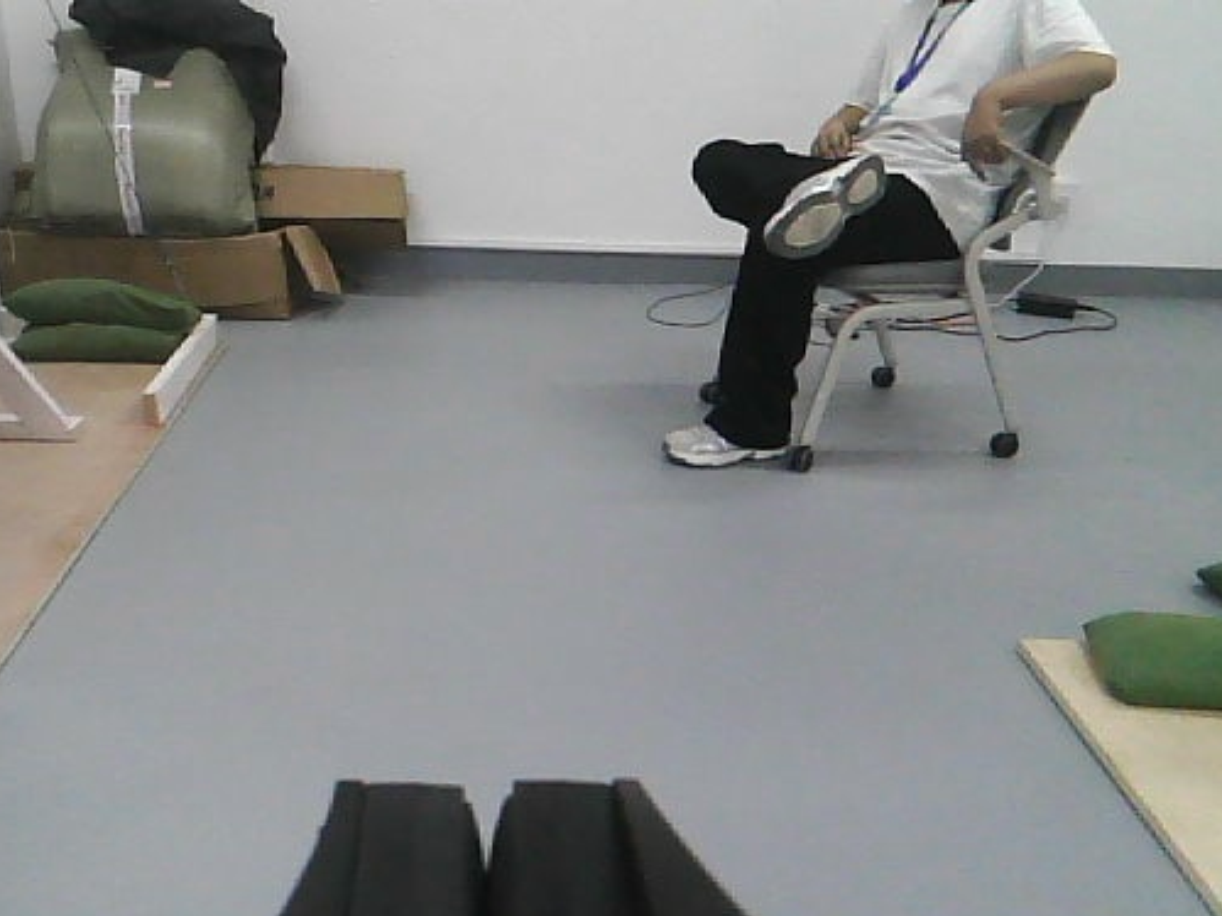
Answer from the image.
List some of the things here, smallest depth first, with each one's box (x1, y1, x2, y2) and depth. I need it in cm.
1. gray office chair: [786, 100, 1087, 473]; 254.7 cm
2. green sandbag: [2, 277, 201, 333]; 305.7 cm
3. green sandbag: [12, 323, 186, 362]; 307.2 cm
4. large green bag: [32, 29, 257, 235]; 338.6 cm
5. cardboard box: [255, 164, 409, 260]; 365.9 cm
6. black power adapter: [1014, 294, 1082, 321]; 386.8 cm

